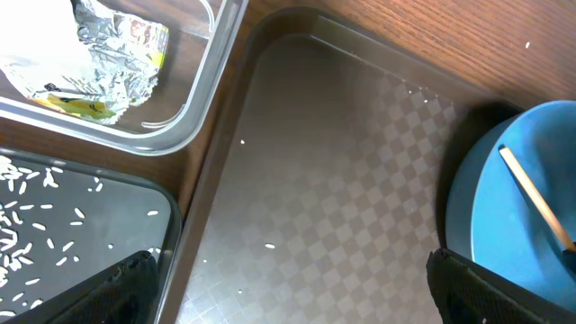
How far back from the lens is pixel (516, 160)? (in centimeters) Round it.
around 27 centimetres
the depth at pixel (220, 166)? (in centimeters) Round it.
around 20 centimetres
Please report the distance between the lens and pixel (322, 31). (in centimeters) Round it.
around 22 centimetres
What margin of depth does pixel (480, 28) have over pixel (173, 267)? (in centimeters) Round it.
around 8 centimetres
